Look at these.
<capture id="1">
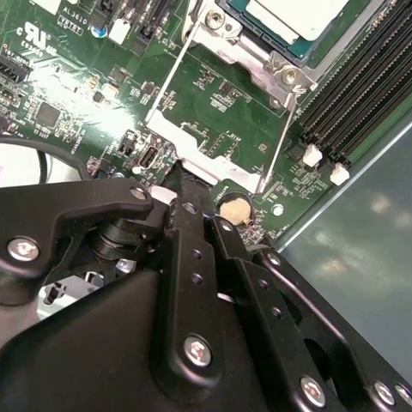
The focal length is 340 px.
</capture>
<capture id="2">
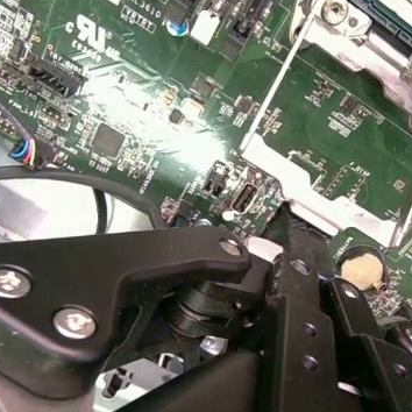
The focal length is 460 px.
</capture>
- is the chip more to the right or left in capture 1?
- Left
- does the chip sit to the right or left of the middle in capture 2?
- Left
